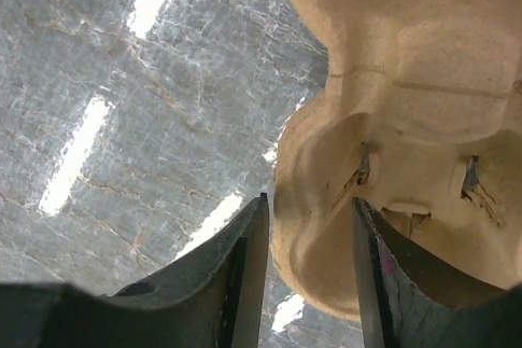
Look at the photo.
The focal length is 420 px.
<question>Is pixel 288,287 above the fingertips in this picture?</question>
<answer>No.</answer>
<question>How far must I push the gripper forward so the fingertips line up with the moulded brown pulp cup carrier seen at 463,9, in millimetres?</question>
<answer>~22 millimetres.</answer>
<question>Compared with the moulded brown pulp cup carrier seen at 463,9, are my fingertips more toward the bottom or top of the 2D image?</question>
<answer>Bottom.</answer>
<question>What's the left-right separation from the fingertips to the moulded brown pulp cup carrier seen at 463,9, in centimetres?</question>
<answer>Right: 4 centimetres.</answer>
